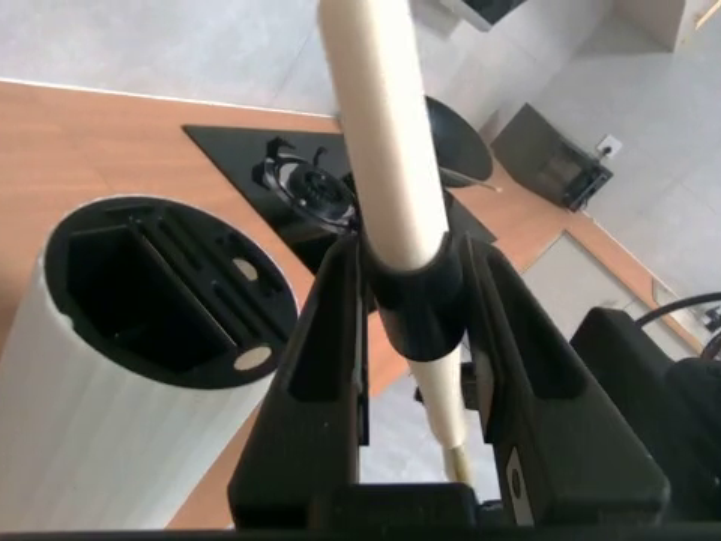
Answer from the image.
Query: What distance is there between the holder at (110, 374) and the point at (262, 341)?
Result: 78 millimeters
Query: For the point at (262, 341) and the holder at (110, 374), how much farther from the camera is the first?
Result: 48 millimeters
Query: Under 2000 millimeters from the camera, the point at (482, 223)? (yes/no)
Result: yes
